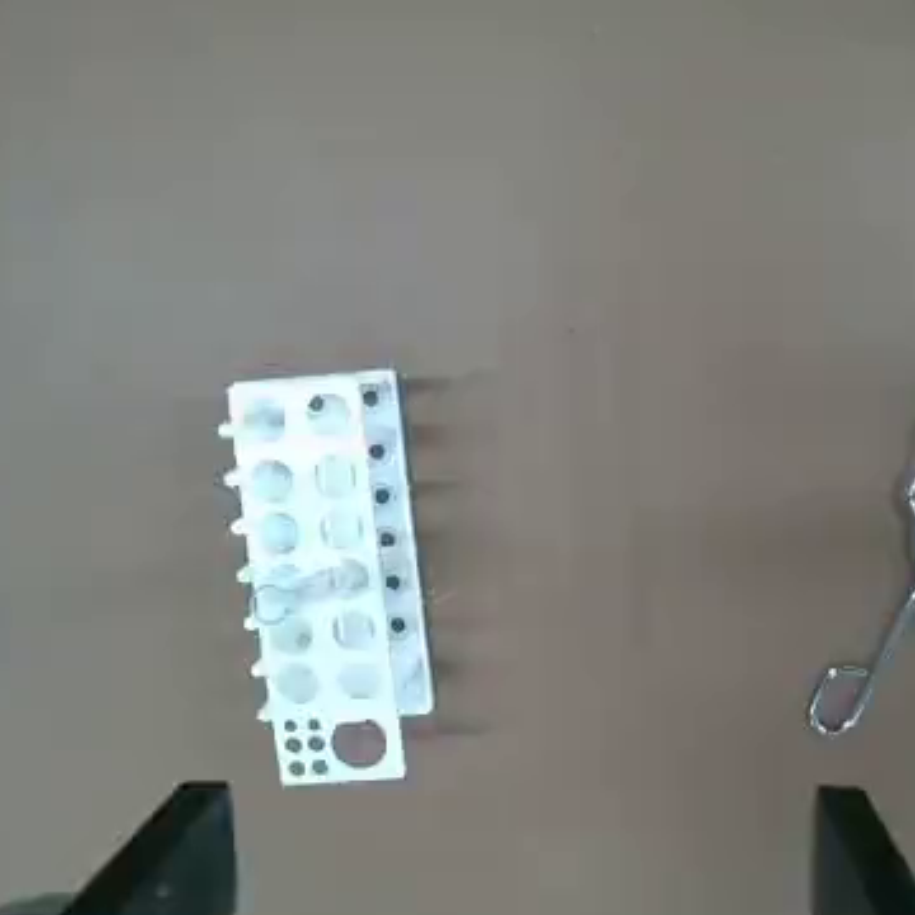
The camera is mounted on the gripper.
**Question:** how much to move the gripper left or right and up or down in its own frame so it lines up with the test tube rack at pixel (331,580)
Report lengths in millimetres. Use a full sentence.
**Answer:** The alignment correction needed for the test tube rack at pixel (331,580) in gripper coordinates is 133 millimetres left and 51 millimetres down.

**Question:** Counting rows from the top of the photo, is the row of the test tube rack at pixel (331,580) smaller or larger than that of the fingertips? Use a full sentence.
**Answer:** The row number is smaller for the test tube rack at pixel (331,580).

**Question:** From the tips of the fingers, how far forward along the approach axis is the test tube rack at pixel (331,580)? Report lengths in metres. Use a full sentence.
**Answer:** Measured along the approach axis, the fingertips are short of the test tube rack at pixel (331,580) by 0.367 metres.

